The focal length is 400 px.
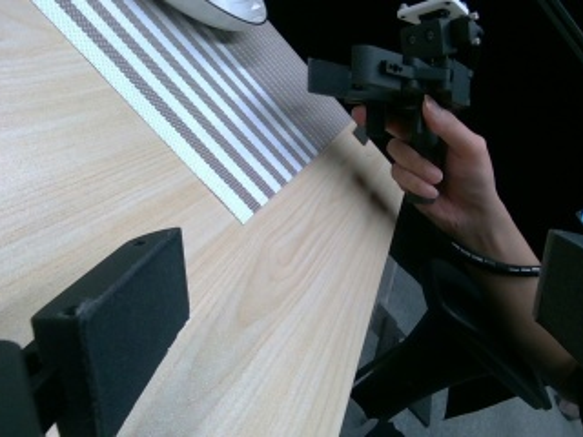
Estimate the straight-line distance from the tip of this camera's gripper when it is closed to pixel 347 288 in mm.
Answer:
148

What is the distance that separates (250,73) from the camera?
0.344 metres

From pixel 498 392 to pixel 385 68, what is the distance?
1.190m

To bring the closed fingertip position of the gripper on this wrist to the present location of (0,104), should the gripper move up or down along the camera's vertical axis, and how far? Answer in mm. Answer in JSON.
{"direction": "up", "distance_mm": 52}

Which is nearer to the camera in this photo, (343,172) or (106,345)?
(106,345)

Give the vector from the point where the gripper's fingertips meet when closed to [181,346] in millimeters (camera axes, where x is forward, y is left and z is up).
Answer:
(42, 61, -41)

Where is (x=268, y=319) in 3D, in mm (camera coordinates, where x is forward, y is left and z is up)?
(193, 11, -49)

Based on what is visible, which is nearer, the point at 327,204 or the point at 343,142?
the point at 327,204

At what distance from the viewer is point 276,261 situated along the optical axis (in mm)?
222

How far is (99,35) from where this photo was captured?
0.752ft

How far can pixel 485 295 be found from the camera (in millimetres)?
390

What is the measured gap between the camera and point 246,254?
20.9 centimetres

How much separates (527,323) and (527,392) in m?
0.124

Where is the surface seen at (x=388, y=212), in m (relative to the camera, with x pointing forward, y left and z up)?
(0.386, -0.097, 0.006)

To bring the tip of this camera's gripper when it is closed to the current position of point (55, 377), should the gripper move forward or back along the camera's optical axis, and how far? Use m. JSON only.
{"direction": "back", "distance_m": 0.053}

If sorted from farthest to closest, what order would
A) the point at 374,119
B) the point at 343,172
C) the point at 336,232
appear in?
the point at 343,172, the point at 374,119, the point at 336,232

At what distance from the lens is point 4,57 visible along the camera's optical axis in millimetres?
177

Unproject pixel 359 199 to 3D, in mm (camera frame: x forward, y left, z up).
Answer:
(356, -62, 17)

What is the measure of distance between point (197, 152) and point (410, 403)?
403mm

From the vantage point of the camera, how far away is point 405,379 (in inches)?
17.60

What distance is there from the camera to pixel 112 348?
0.065 m

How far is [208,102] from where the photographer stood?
26.8 cm

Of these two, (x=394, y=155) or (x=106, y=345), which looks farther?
(x=394, y=155)

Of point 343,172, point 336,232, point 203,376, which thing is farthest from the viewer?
point 343,172

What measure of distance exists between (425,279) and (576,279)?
0.342 meters

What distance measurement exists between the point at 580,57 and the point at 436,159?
0.967 meters
